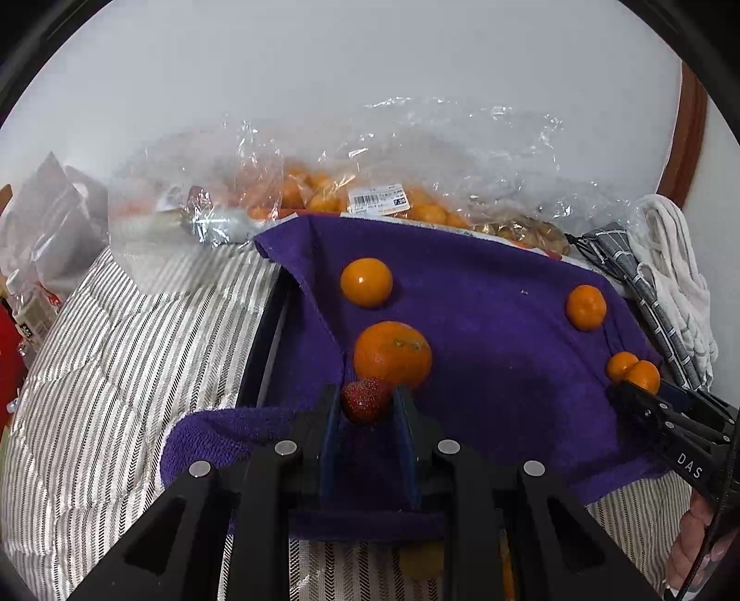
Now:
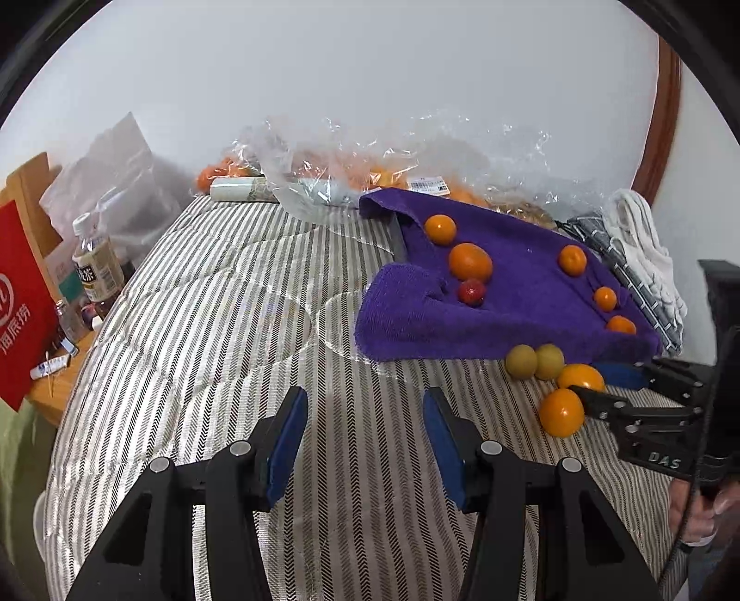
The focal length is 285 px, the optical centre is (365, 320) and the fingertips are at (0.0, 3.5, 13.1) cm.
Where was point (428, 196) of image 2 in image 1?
[361, 223]
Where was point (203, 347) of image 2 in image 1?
[63, 467]
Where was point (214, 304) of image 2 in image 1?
[75, 413]
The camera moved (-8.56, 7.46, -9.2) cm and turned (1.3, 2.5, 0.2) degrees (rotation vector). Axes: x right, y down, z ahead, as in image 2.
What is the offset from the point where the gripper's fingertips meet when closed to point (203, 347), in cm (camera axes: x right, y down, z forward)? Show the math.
Same point in image 1: (63, 467)
Lens distortion: too large to triangulate
Depth ≈ 15.8 cm
Right of the camera ≈ -10.2 cm
Down from the camera ≈ 1.7 cm
Offset = (right, down, depth) − fingertips = (-10.2, 1.7, 15.8) − (0.0, 3.5, 13.1) = (-10.2, -1.8, 2.7) cm
If I closed now, would that point be between the fingertips? no
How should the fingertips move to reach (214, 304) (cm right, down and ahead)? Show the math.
Same point in image 1: (75, 413)
Lens distortion: too large to triangulate
Depth ≈ 18.5 cm
Right of the camera ≈ -10.9 cm
Down from the camera ≈ -1.1 cm
Offset = (right, down, depth) − fingertips = (-10.9, -1.1, 18.5) − (0.0, 3.5, 13.1) = (-10.9, -4.6, 5.4) cm
If I closed now, would that point be between the fingertips? no
